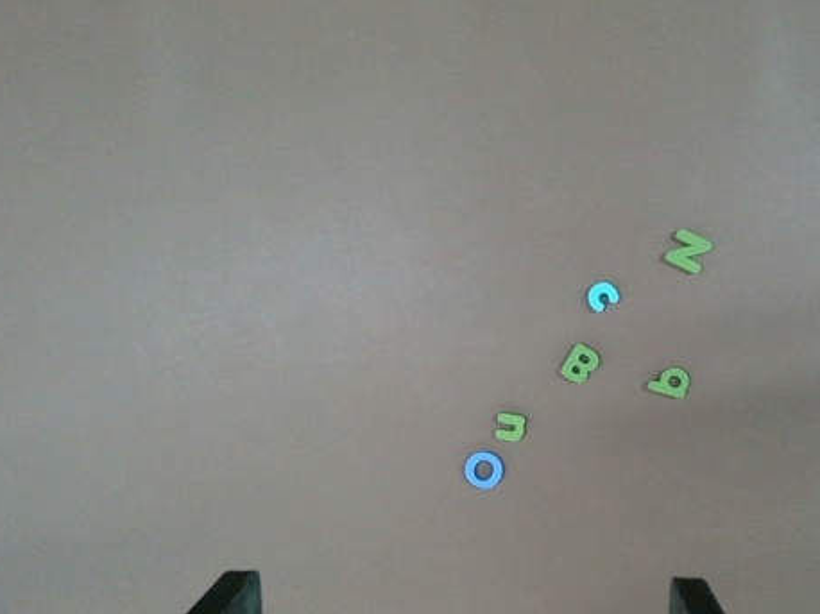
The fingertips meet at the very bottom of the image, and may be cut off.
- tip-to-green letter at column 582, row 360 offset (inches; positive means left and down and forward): -3, -1, +17
